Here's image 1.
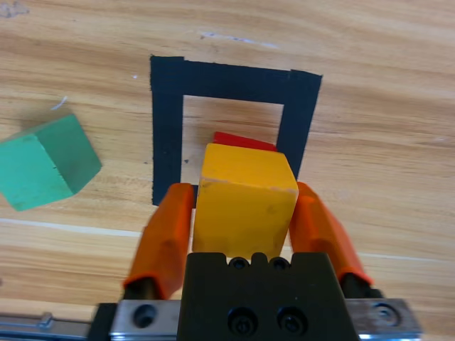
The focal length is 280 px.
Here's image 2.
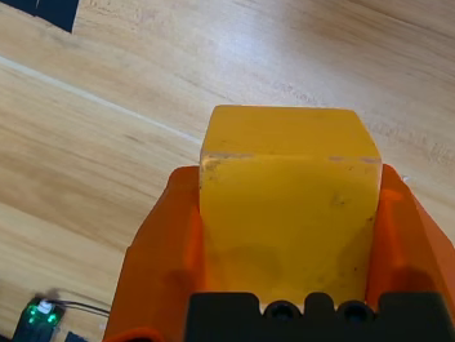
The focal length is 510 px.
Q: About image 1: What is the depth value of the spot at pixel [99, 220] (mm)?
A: Roughly 214 millimeters.
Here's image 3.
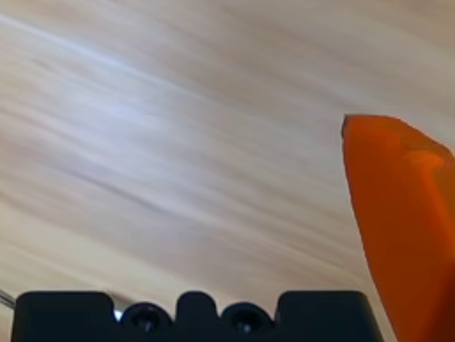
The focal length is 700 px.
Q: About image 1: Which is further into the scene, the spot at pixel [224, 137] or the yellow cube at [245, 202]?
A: The spot at pixel [224, 137] is deeper.
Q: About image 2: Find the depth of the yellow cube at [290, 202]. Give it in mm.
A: Looks like 124 millimeters.
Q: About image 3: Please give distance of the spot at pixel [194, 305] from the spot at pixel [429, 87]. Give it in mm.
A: ~279 millimeters
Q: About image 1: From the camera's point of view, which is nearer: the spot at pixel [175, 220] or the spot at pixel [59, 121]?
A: The closer one is the spot at pixel [175, 220].
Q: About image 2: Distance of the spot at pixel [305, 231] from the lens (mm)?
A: That's 127 millimeters.
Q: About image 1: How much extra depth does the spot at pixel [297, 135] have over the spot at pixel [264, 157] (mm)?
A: Close to 41 millimeters.
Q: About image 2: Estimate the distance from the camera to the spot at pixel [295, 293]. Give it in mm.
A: It's about 134 millimeters away.
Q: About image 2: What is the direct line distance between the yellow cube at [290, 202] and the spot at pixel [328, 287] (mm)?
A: It's about 27 millimeters.
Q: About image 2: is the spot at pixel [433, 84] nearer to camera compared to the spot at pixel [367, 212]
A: nope
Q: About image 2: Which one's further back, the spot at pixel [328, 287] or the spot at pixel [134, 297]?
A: I'd go with the spot at pixel [328, 287].
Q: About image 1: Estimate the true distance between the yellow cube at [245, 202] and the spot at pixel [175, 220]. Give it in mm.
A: 31 millimeters or so.
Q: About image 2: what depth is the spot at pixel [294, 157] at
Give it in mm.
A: Looks like 120 millimeters.
